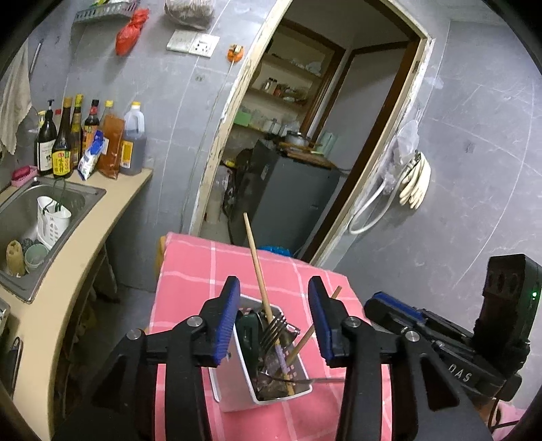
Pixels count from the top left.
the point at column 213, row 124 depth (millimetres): 646
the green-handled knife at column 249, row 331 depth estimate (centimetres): 17.4
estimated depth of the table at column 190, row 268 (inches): 14.5
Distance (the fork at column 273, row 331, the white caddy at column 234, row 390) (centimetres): 7.6
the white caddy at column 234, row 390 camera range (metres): 0.153
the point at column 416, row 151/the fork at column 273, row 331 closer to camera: fork at column 273, row 331
